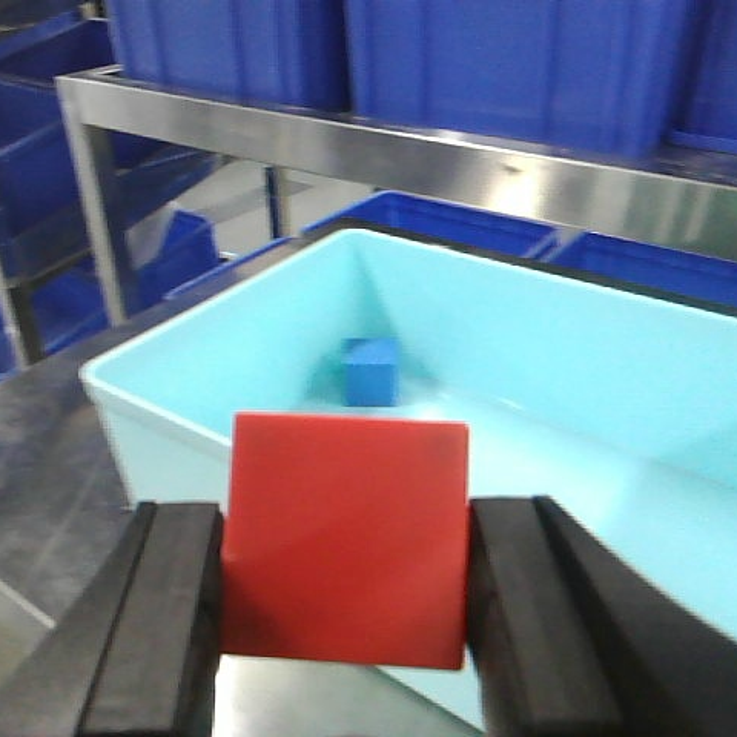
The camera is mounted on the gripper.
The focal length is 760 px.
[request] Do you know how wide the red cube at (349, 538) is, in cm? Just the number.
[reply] 3
